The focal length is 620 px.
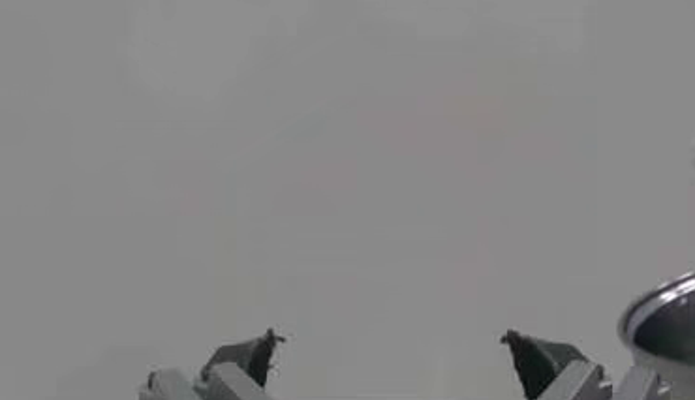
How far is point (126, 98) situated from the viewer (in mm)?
691

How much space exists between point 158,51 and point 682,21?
56.7 centimetres

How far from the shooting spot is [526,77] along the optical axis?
2.168 feet

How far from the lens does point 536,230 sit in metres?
0.662

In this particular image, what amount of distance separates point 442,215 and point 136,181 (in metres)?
0.341

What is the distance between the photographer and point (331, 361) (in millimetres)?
680

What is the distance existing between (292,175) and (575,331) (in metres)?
0.351

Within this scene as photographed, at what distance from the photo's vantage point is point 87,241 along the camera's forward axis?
0.696 m

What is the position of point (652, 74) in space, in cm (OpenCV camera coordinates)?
(32.4, -13.4, 64.8)

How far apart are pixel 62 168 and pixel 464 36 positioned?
18.43 inches

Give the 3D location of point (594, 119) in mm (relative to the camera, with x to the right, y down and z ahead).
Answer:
(264, -86, 654)

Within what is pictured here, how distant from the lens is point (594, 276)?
65.6 cm

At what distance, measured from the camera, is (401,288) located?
674 mm

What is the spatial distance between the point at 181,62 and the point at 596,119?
456 millimetres

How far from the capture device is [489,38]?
2.178 feet

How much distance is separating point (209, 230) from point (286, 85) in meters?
0.181

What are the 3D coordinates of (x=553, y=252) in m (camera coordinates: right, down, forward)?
(0.222, 0.057, 0.661)

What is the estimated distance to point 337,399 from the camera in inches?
26.73
